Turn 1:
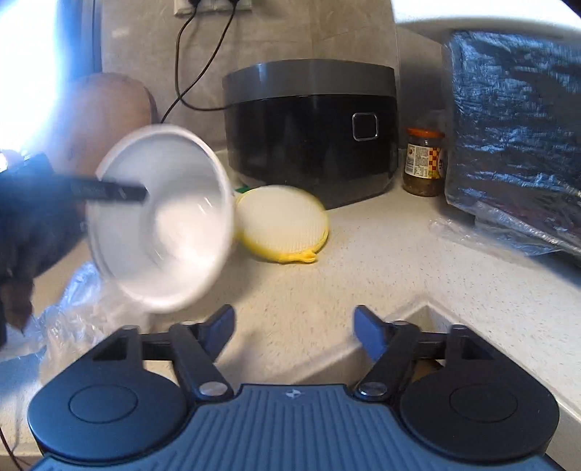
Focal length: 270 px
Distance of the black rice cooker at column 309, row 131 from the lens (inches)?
13.0
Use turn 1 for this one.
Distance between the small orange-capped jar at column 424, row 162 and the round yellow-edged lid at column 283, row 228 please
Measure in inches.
10.7
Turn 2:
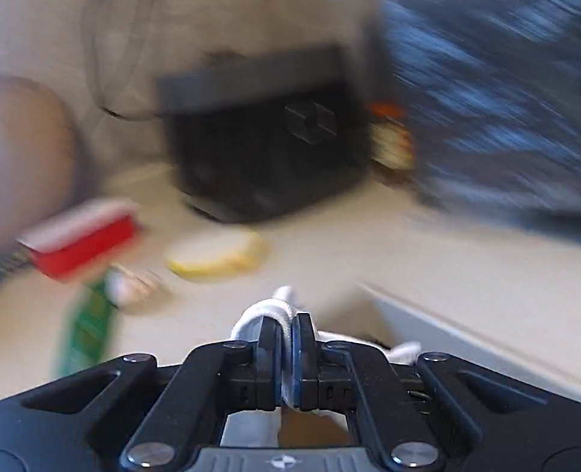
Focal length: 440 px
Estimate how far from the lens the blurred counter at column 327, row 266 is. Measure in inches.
17.6
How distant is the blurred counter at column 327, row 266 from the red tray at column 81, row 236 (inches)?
13.4
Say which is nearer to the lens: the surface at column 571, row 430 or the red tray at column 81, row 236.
surface at column 571, row 430
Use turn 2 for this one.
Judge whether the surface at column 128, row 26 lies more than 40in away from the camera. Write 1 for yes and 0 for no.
0
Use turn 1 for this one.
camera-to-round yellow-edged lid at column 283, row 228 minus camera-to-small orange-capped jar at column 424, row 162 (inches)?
-3.7
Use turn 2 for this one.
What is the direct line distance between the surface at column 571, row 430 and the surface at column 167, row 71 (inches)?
34.4
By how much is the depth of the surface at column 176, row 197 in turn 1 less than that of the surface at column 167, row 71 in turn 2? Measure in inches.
23.0
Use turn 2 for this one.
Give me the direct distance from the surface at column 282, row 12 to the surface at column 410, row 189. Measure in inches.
18.6
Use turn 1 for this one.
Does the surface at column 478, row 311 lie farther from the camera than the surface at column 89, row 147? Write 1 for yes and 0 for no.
0
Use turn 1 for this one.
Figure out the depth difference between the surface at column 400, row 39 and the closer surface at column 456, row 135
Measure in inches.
4.4
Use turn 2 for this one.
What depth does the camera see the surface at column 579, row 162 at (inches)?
12.4
